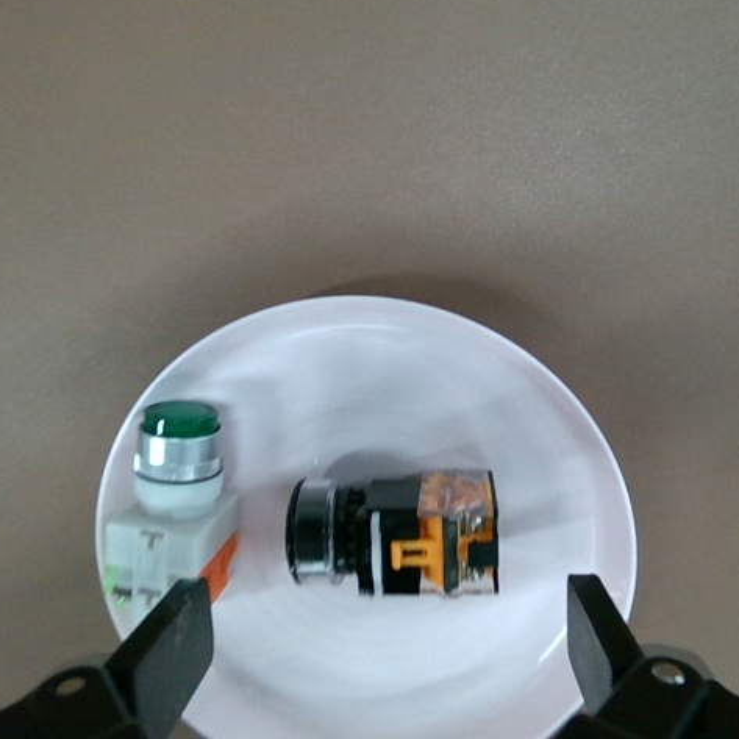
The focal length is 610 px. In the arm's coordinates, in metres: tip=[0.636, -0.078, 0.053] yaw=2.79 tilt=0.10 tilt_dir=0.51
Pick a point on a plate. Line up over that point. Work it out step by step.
Plate: at (342, 388)
Where the gripper would land: (398, 544)
Gap right in the picture ~ -0.021 m
Gap up in the picture ~ 0.043 m
Picture right, in the arm's axes = (cos(yaw), sin(yaw)) = (cos(2.79), sin(2.79)) = (-0.939, 0.344)
Picture up, in the arm's axes = (-sin(yaw), cos(yaw)) = (-0.344, -0.939)
Move = gap right * picture right + gap up * picture up = -0.021 * (-0.939, 0.344) + 0.043 * (-0.344, -0.939) = (0.005, -0.048) m
Goal = tip + move = (0.636, -0.078) + (0.005, -0.048) = (0.641, -0.126) m
Length of the move = sqrt(0.005**2 + (-0.048)**2) = 0.048 m
Lined up before moving (within 0.02 m)? 0.048 >= 0.02, so no
